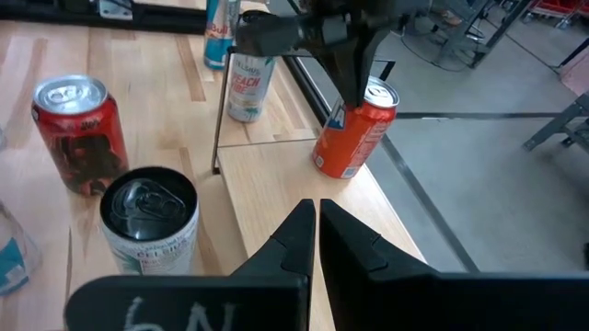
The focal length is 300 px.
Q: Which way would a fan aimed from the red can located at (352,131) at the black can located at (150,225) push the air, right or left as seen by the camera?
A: Left.
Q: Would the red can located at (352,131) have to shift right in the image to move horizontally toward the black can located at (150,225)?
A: No.
